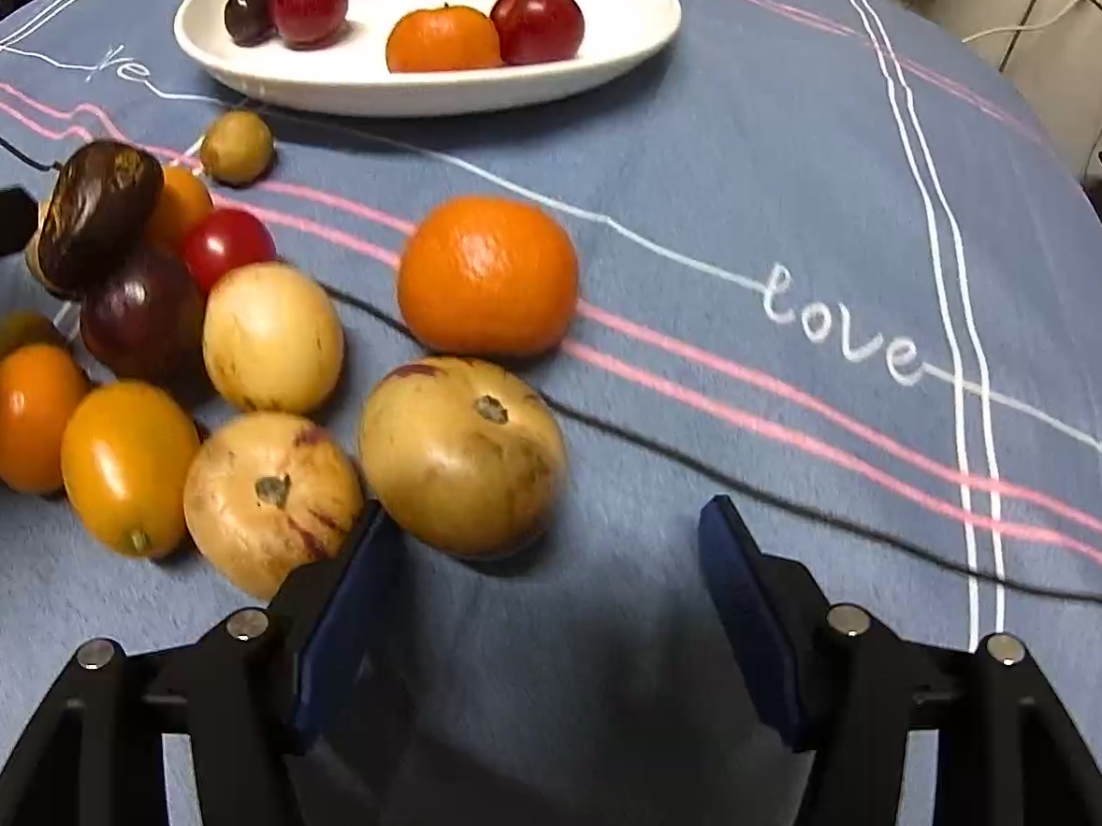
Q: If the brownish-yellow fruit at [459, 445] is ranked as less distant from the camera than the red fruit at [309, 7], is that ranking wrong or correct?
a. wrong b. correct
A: b.
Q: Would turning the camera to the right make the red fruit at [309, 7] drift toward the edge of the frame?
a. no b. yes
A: b.
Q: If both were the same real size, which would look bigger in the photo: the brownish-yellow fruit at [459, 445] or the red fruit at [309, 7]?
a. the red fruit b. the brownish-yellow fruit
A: b.
